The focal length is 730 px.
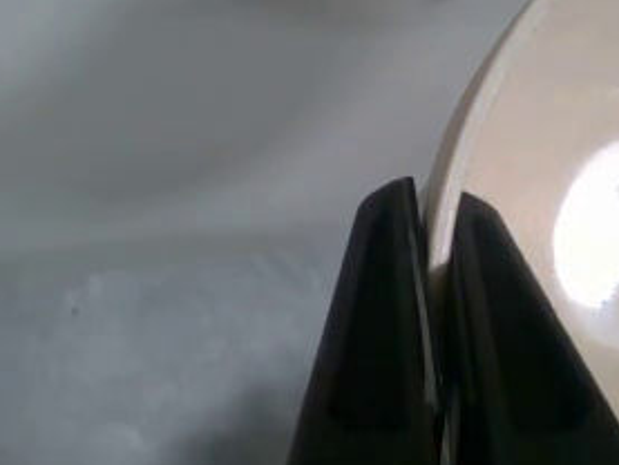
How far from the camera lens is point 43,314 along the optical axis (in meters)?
0.738

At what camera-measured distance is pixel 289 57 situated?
282 mm

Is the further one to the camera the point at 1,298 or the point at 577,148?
the point at 1,298

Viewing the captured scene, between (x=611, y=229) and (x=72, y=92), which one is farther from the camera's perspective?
(x=72, y=92)

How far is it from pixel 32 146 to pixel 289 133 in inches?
4.68

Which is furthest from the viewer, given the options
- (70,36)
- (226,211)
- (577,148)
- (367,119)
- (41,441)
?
(41,441)

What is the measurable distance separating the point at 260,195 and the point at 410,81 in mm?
174

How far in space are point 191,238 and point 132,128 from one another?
0.229 m

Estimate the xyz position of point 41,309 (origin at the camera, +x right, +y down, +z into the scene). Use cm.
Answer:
(-26.0, 7.6, 73.8)

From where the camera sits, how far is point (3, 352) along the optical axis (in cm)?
72.5

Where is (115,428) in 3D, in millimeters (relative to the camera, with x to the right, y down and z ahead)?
(-187, 191, 726)

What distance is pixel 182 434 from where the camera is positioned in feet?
2.406

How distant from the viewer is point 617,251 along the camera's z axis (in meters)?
0.157

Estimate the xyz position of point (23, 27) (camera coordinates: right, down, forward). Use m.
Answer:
(-0.091, -0.066, 0.244)

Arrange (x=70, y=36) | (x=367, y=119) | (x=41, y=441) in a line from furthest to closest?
(x=41, y=441)
(x=367, y=119)
(x=70, y=36)

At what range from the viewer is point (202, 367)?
0.751 metres

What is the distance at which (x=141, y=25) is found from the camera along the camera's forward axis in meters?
0.250

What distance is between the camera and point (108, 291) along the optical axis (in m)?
0.753

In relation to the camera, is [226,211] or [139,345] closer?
[226,211]

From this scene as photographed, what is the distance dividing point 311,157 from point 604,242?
0.256m

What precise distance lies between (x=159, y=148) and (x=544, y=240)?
9.78 inches

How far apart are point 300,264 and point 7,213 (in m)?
0.385

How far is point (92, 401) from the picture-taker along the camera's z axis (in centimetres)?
72.9
